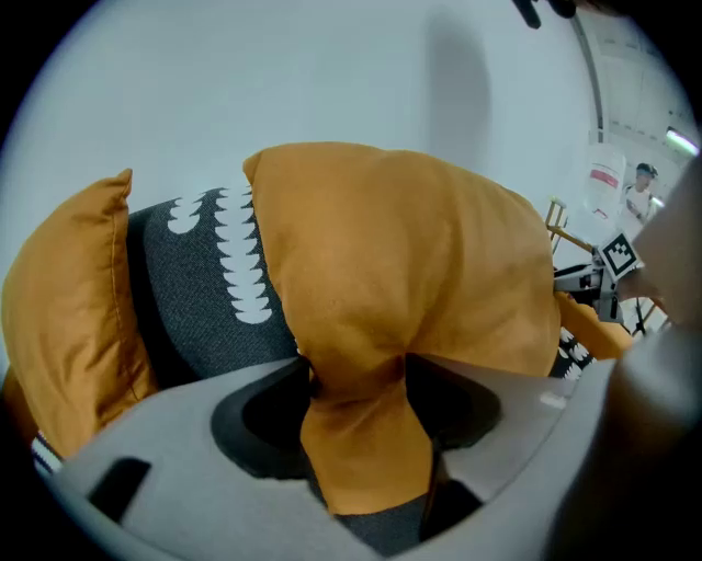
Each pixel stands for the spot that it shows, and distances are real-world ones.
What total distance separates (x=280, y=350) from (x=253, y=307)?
0.08m

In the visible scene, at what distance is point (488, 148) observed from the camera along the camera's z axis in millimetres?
273

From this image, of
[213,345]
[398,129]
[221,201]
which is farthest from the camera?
[398,129]

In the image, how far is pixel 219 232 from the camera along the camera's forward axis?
0.509ft

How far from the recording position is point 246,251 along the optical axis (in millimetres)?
171

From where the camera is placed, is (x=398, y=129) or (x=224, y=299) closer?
(x=224, y=299)

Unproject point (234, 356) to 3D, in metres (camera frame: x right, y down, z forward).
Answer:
(-0.179, 0.117, 0.198)

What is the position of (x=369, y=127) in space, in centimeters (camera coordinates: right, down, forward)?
(2.0, -22.6, 19.9)

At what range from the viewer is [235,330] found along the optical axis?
0.622 feet

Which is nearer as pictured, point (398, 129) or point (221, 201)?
point (221, 201)

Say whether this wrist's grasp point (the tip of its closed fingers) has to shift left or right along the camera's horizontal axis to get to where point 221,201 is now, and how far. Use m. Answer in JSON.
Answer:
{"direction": "left", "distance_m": 0.168}

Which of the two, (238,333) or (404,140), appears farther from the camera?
(404,140)

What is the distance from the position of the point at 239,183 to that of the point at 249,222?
77 mm

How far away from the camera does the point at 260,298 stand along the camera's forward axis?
0.19 metres

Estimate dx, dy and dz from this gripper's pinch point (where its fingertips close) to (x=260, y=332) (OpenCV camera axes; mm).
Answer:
(-140, 24, 95)

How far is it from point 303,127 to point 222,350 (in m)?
0.33

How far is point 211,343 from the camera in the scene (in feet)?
0.59

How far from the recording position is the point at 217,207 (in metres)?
0.15

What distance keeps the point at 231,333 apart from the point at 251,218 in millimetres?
154

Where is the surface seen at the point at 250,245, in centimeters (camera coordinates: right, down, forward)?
(-12.2, -3.6, 17.2)

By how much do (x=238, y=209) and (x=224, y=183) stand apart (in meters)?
0.07

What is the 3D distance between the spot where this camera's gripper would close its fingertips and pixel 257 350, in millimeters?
189

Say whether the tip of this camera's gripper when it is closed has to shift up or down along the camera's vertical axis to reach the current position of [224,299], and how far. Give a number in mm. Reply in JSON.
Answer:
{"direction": "up", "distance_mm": 25}

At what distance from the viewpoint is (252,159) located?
101 mm

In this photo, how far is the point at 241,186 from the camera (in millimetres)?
170

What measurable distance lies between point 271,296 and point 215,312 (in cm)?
8.0

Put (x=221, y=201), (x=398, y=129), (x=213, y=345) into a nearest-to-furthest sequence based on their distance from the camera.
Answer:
(x=221, y=201), (x=213, y=345), (x=398, y=129)
